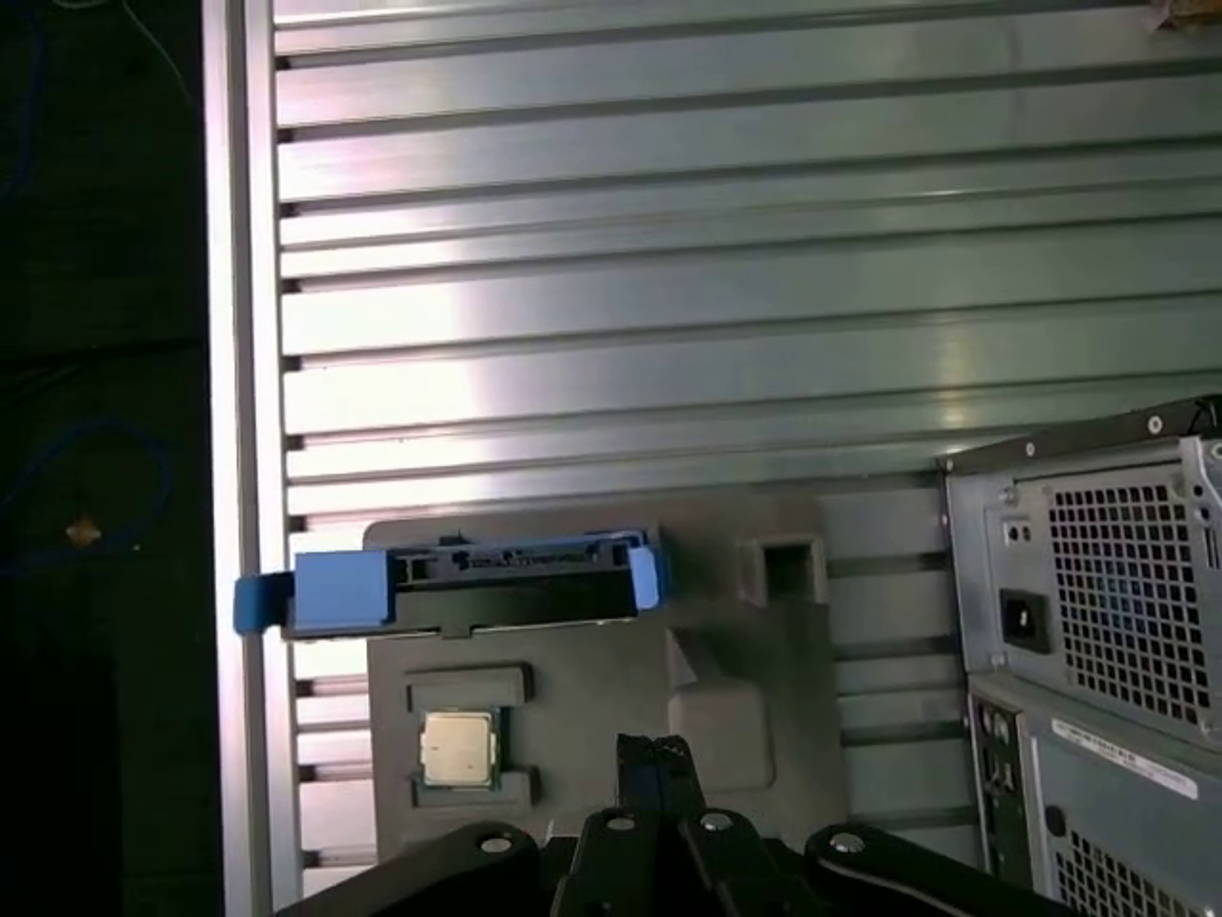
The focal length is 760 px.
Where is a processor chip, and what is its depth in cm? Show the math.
Location: (455, 740)
Edge pixels: (421, 748), (495, 748)
Size in the image = 495 - 421 = 74 px
Physical size ≈ 3.3 cm
Distance from the camera = focal length · physical size / size in the image = 760 · 3.3 / 74 = 33.9 cm
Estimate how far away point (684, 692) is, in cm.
21.9
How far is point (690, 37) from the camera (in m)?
0.383
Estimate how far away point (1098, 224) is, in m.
0.374
